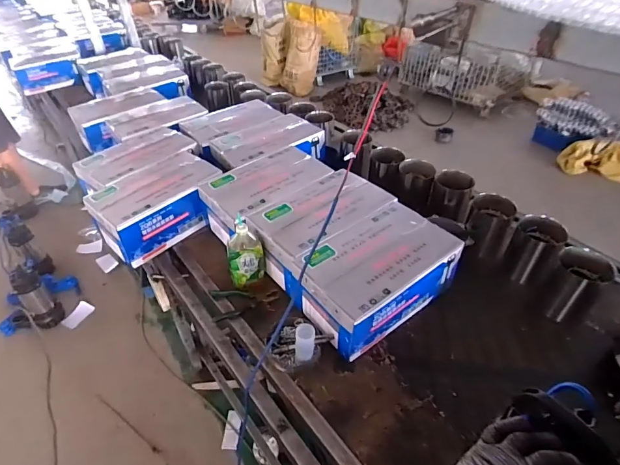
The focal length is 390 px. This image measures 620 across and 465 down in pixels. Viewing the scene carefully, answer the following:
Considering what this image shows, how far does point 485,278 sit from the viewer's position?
125.3cm

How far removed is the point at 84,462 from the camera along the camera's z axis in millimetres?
1492

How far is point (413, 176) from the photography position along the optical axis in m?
1.431

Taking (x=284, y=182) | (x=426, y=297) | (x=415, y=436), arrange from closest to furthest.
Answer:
(x=415, y=436), (x=426, y=297), (x=284, y=182)

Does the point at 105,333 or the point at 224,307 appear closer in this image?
the point at 224,307

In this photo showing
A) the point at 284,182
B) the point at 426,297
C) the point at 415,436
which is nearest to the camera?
the point at 415,436

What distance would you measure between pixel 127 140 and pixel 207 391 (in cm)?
115.0

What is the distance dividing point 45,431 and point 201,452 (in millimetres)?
688

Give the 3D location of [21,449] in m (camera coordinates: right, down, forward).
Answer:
(-1.235, 0.928, 1.574)

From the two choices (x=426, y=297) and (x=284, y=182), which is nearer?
(x=426, y=297)

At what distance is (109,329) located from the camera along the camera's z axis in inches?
79.87

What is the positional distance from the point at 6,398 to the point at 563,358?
2.234m

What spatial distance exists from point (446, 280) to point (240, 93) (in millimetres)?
1394

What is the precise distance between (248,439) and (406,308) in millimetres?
928

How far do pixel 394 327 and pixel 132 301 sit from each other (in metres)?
1.671

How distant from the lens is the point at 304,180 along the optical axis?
128.8 centimetres

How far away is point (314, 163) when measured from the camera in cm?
134.9

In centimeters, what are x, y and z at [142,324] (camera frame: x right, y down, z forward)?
(-90.4, 49.5, 202.6)

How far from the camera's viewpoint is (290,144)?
1.469 m

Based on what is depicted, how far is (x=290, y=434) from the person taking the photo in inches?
32.69

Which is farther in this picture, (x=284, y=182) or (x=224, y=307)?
(x=284, y=182)

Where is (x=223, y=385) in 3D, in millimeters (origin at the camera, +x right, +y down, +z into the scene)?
(-365, 645, 1611)

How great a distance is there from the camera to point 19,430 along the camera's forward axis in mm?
1629
